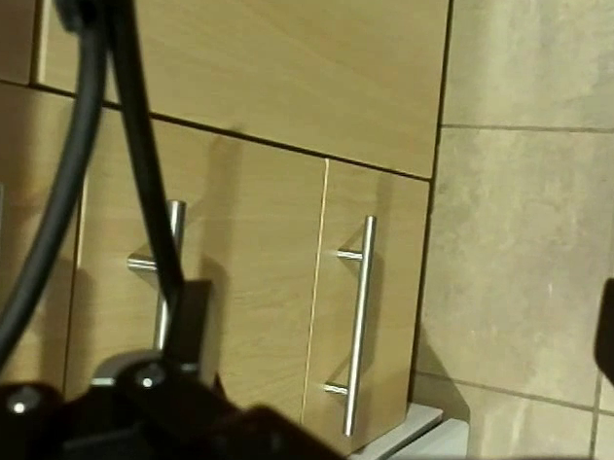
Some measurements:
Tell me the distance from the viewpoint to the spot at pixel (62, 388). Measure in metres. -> That's 0.387 m.
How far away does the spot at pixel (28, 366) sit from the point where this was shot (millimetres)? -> Around 363 mm.
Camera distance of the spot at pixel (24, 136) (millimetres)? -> Roughly 355 mm from the viewpoint.
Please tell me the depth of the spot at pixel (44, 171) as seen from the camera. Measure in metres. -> It's roughly 0.367 m from the lens.
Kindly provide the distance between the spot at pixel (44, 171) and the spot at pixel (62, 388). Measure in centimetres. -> Best guess: 11.9 cm.
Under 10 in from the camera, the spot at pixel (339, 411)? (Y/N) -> N
